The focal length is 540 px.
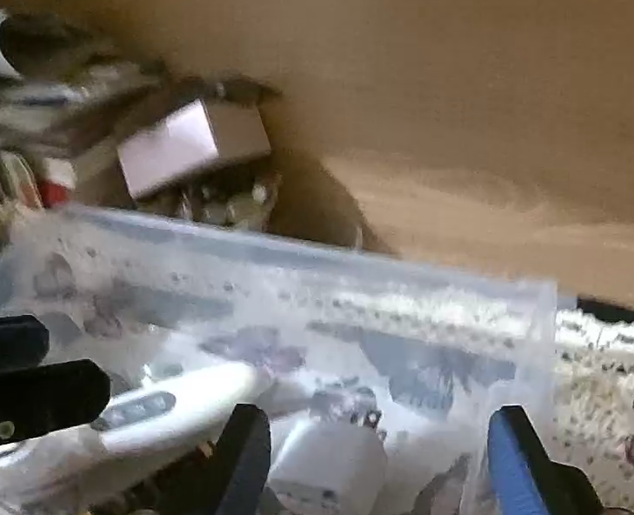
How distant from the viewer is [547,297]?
193 mm

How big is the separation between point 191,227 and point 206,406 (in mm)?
82

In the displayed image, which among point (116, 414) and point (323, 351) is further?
point (323, 351)

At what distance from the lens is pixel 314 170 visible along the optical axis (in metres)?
0.362

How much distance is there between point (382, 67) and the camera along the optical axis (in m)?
0.307

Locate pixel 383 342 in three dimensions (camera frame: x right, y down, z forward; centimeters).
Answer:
(3.5, 4.5, 28.1)

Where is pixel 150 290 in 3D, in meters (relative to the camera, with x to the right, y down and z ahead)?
(-0.100, 0.019, 0.312)

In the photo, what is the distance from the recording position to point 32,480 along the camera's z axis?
186 millimetres

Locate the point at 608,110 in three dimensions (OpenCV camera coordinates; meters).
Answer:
(0.162, -0.086, 0.264)

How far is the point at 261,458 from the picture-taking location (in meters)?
0.110

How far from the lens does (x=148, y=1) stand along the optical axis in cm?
34.0

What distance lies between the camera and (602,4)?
235 millimetres

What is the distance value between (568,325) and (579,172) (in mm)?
94

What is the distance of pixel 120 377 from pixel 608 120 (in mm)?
305

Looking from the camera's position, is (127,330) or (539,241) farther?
(539,241)

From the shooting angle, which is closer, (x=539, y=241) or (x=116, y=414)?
(x=116, y=414)

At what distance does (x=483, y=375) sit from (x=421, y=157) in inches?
5.61

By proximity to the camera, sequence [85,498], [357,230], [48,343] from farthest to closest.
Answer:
[357,230], [85,498], [48,343]

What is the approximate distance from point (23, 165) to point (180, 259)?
0.124m

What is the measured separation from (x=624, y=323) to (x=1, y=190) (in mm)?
392

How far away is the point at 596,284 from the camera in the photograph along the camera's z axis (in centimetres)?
32.1

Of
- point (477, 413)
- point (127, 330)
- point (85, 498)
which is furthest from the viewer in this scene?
point (127, 330)

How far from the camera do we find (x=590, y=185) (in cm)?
29.2
